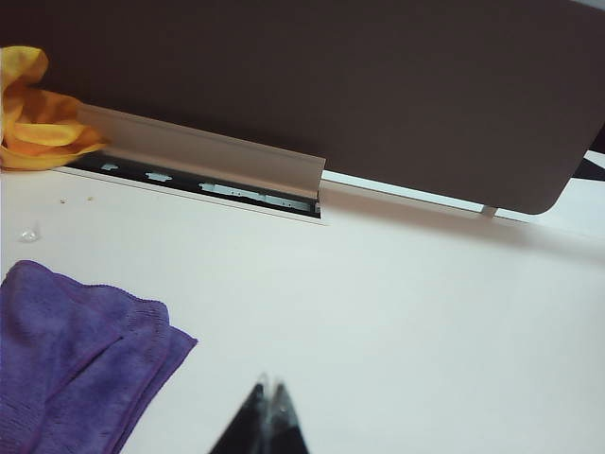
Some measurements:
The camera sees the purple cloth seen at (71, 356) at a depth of 311 mm.
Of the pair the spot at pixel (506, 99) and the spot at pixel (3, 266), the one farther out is the spot at pixel (506, 99).
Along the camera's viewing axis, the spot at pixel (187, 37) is 597 mm out.
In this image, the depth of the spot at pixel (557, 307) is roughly 569 mm.
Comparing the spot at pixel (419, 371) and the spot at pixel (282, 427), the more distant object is the spot at pixel (419, 371).
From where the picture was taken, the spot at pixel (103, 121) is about 628 mm away.
